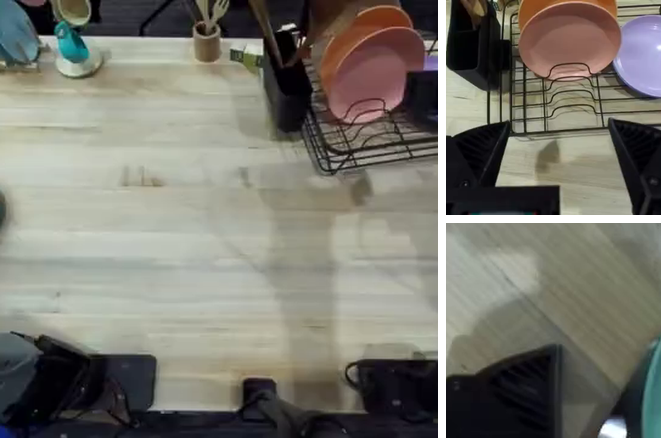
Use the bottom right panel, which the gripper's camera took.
1. From where this photo was taken, how far away is the spot at pixel [538, 236]?
[A] 9.1cm
[B] 4.2cm
[C] 19.9cm
[C]
2. Estimate the distance that separates the spot at pixel [580, 325] and the spot at pixel [632, 419].
[A] 5.4cm
[B] 9.1cm
[A]
3. Tell me how far into the scene the spot at pixel [534, 229] sits, measured from the camera.
[A] 4.5cm
[B] 9.4cm
[C] 19.8cm
[C]
4. need distance the spot at pixel [461, 355] to the spot at pixel [538, 236]
[A] 30.1cm
[B] 6.6cm
[C] 14.1cm
[B]
5. What depth would a depth sensor at the camera report for the spot at pixel [461, 355]?
[A] 20.2cm
[B] 14.3cm
[A]
